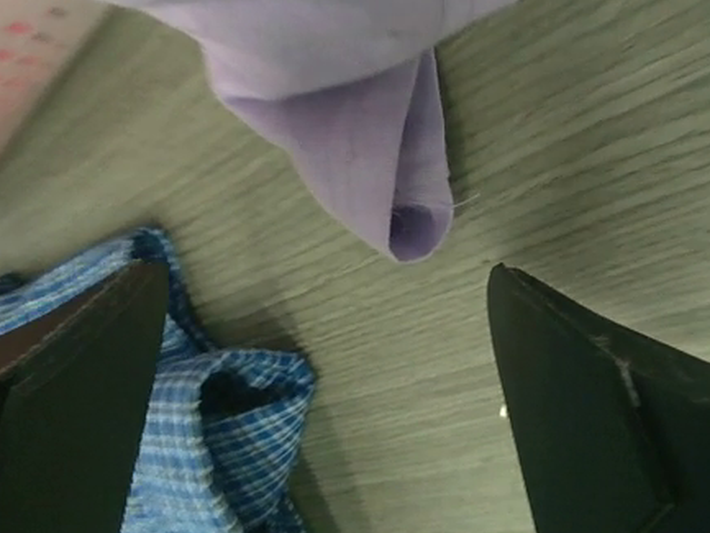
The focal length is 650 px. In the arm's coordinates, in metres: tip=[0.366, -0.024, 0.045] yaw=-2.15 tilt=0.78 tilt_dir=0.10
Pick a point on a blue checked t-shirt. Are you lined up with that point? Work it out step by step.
Blue checked t-shirt: pixel (213, 523)
Where the gripper would land if lowered vertically: (367, 252)
Offset right in the picture ≈ -0.031 m
Offset up in the picture ≈ -0.079 m
Picture right, in the arm's axes = (cos(yaw), sin(yaw)) = (cos(-2.15), sin(-2.15)) = (-0.547, -0.837)
Picture up, in the arm's axes = (-sin(yaw), cos(yaw)) = (0.837, -0.547)
Move = offset right × picture right + offset up × picture up = -0.031 × (-0.547, -0.837) + (-0.079) × (0.837, -0.547) = (-0.049, 0.069) m
Goal = tip + move = (0.366, -0.024) + (-0.049, 0.069) = (0.317, 0.045) m
Distance to move = √((-0.049)² + 0.069²) = 0.085 m
Lined up (within 0.02 m)? 0.085 ≥ 0.02, so no
